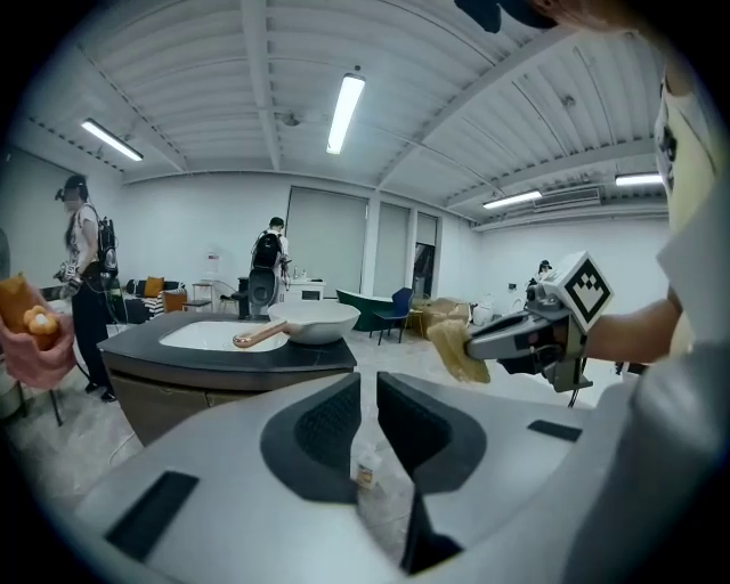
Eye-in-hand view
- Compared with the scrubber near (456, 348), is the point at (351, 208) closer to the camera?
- No
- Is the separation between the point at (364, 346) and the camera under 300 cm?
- Yes
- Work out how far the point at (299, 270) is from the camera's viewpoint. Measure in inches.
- 124.5 in
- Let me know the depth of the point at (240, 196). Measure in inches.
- 100.3 in
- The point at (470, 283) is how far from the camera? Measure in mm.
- 4441 mm
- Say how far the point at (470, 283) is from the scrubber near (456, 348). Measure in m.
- 5.082 m
